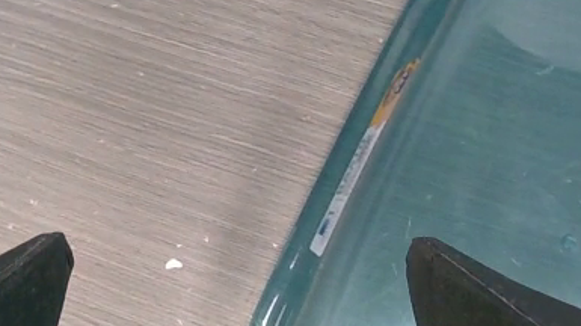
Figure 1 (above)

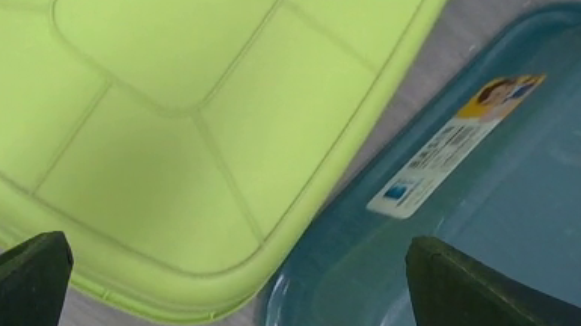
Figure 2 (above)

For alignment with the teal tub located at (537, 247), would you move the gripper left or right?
right
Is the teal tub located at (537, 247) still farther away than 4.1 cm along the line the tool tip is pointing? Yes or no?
yes
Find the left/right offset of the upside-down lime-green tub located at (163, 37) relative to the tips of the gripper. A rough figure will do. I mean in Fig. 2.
left: 4 cm
